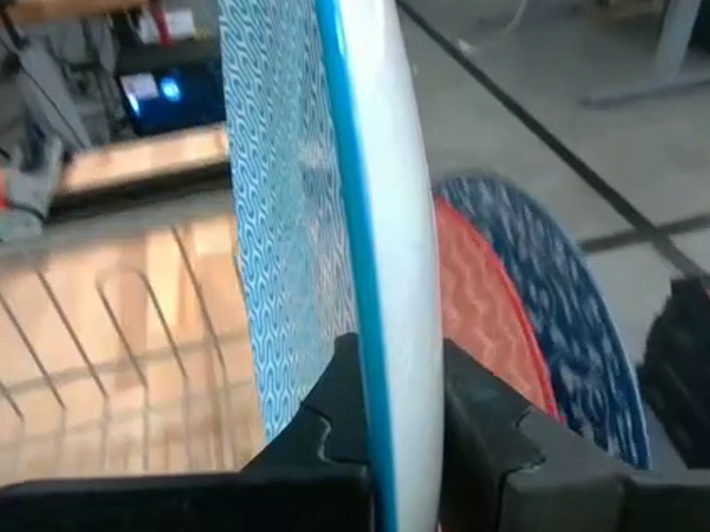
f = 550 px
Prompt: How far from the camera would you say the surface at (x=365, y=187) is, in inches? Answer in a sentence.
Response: From the viewpoint of this photo, the surface at (x=365, y=187) is 2.6 inches away.

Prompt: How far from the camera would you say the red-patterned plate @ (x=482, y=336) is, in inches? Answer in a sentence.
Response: From the viewpoint of this photo, the red-patterned plate @ (x=482, y=336) is 6.0 inches away.

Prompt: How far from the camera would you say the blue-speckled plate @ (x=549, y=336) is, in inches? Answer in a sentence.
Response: From the viewpoint of this photo, the blue-speckled plate @ (x=549, y=336) is 6.1 inches away.

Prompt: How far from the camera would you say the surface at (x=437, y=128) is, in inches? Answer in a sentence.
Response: From the viewpoint of this photo, the surface at (x=437, y=128) is 90.1 inches away.

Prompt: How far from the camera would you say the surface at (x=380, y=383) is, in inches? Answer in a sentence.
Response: From the viewpoint of this photo, the surface at (x=380, y=383) is 2.6 inches away.

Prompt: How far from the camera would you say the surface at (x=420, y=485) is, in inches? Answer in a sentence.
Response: From the viewpoint of this photo, the surface at (x=420, y=485) is 2.6 inches away.

